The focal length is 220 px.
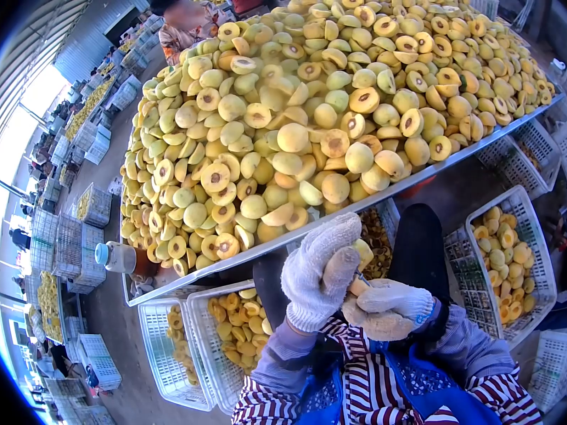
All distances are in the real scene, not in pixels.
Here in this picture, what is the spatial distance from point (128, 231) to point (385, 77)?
39.42 inches

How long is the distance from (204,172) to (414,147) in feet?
1.648

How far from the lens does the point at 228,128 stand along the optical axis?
49.7 cm

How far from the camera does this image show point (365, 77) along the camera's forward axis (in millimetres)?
420

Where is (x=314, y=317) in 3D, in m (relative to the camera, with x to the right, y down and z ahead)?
(0.036, 0.129, 0.244)

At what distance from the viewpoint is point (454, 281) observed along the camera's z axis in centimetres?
67.0

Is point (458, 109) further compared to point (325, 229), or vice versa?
point (458, 109)

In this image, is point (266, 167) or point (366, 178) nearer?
point (366, 178)

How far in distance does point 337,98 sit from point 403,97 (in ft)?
0.527

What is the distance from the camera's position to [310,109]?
0.518m

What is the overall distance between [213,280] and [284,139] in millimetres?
717

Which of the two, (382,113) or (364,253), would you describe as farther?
(382,113)

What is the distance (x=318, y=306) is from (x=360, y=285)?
5.3 centimetres

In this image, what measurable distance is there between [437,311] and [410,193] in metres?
0.727

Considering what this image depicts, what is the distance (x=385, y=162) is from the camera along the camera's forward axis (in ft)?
1.328

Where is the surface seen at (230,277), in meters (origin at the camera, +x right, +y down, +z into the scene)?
(-0.272, 0.325, 1.043)

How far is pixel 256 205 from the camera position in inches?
20.71

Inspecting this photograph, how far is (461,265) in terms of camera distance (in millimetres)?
606

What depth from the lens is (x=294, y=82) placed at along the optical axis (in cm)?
51.5

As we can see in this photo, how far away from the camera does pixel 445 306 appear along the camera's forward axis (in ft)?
0.772

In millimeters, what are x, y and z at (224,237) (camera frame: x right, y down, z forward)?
(-157, 66, 563)
